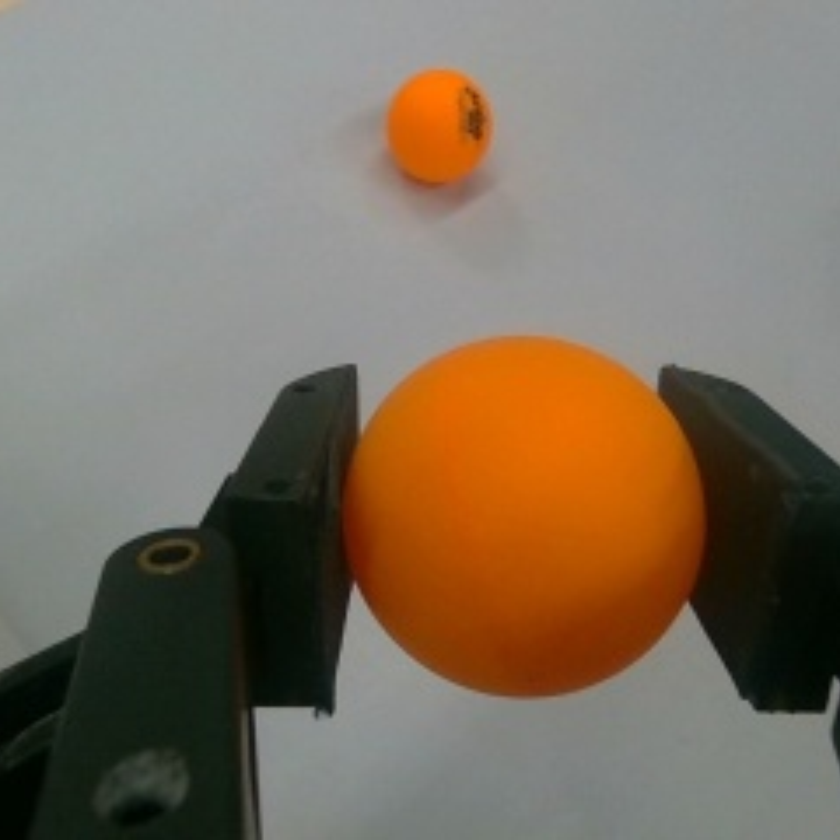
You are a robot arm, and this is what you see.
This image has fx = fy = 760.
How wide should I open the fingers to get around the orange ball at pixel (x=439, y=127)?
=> Approximately 3.9 cm.
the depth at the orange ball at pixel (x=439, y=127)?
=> Approximately 27.2 cm.
